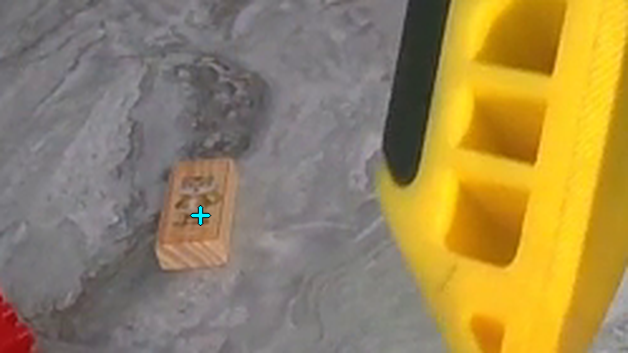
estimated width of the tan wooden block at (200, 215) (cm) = 3.3
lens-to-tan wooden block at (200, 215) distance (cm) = 43.9
